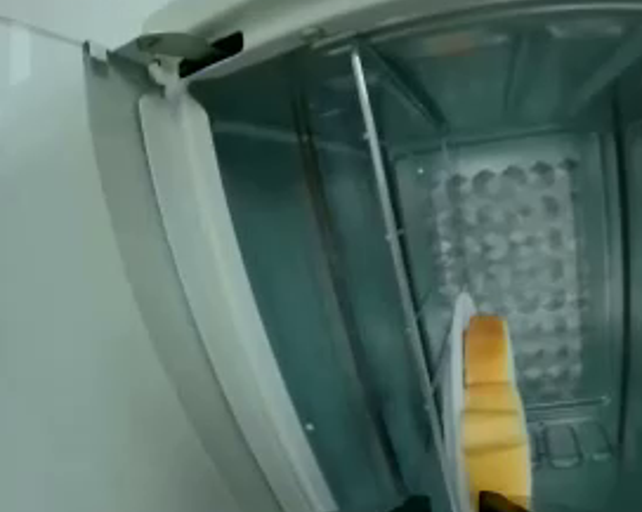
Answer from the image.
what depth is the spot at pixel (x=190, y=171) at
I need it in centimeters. 11.9 centimeters.
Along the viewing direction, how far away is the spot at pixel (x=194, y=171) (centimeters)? 12.0 centimeters.
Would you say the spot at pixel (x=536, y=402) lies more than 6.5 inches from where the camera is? Yes.
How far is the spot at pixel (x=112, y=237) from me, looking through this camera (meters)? 0.125 meters.
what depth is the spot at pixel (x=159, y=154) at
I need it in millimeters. 116 millimeters.
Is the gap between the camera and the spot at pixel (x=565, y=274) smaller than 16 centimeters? No.
